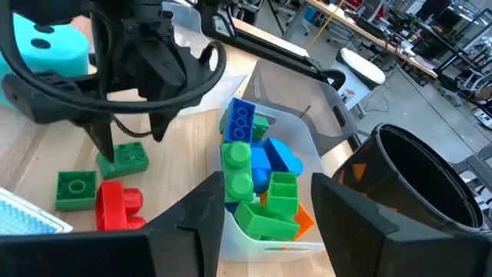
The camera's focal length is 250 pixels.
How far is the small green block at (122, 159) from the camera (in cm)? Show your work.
True size ≈ 3.5 cm
Endpoints: (119, 145), (126, 175)
Apparent size = √((126 − 119)² + (175 − 145)²) = 31 px
Depth = focal length × true size ÷ apparent size = 250 × 3.5 ÷ 31 = 28.2 cm
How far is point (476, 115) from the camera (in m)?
4.917
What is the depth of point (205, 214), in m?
0.070
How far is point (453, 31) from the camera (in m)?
4.326
